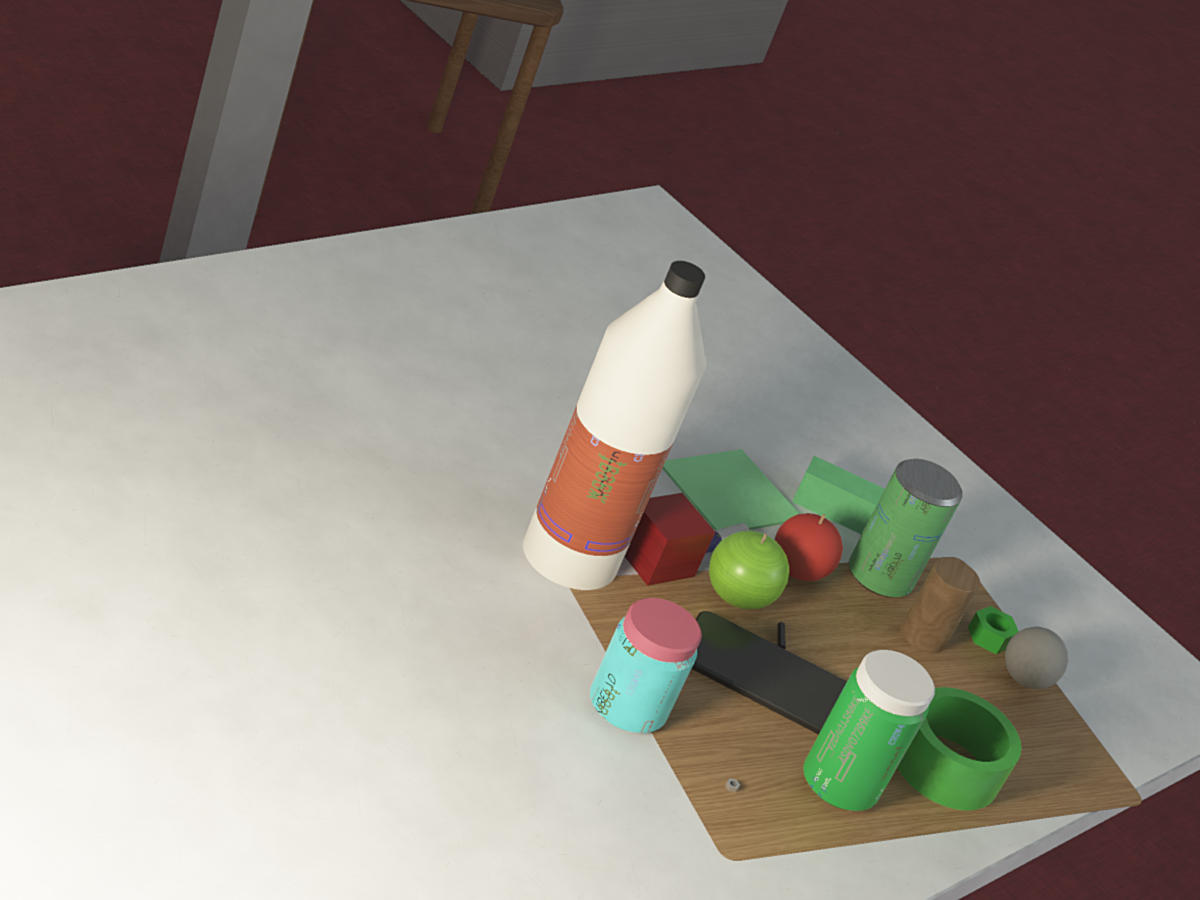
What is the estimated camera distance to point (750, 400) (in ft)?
7.236

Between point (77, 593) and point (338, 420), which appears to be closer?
point (77, 593)

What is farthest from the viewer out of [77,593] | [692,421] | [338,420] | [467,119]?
[467,119]

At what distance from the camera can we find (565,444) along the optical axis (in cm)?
182.4

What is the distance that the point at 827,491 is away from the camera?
2068 millimetres

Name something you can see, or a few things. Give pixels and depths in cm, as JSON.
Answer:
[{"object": "ball", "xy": [1036, 657], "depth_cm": 193.6}, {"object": "bottle", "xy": [620, 435], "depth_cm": 177.7}]

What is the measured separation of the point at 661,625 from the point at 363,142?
226.1 cm

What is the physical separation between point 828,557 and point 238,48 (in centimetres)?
142.8

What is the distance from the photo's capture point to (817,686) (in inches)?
73.30

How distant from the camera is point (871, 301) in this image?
155.90 inches

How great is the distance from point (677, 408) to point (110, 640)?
491mm

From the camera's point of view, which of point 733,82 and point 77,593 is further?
point 733,82

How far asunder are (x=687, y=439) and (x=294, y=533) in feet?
1.521

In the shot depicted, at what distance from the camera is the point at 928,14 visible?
5175 mm

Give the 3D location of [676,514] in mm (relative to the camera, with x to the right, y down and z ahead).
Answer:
(68, 57, 1913)

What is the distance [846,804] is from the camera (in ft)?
5.739

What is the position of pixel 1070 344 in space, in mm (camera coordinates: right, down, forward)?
(893, -200, 4078)

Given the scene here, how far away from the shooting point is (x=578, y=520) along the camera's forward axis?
6.009 ft
